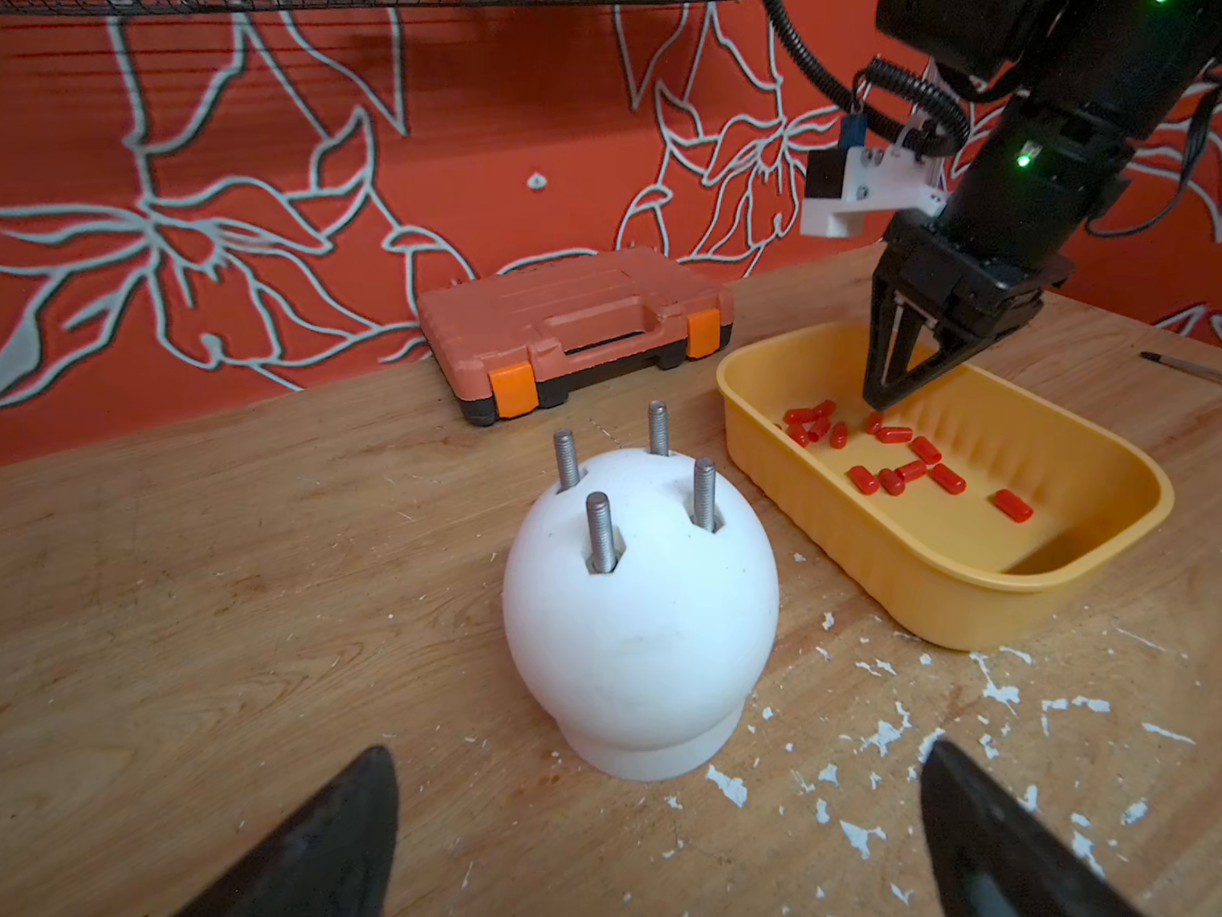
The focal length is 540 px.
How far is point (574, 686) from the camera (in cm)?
19.1
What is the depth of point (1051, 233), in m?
0.255
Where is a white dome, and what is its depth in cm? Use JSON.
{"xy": [636, 598], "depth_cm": 18.1}
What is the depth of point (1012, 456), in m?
0.354
